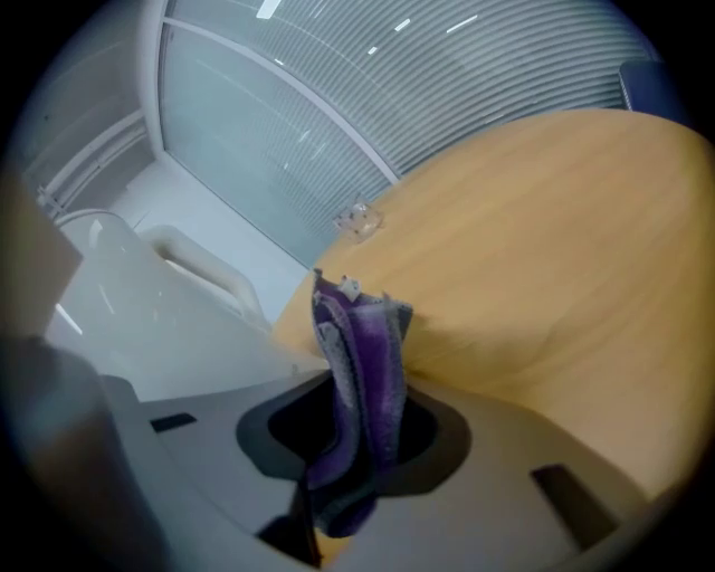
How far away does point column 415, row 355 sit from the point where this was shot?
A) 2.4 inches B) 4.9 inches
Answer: B
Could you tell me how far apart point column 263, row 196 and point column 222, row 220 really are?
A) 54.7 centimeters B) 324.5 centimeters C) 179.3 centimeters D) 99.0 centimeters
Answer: A
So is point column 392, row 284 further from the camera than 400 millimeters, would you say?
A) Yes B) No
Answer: B
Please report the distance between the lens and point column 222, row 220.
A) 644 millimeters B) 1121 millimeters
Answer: B
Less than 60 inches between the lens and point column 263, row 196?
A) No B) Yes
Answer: B
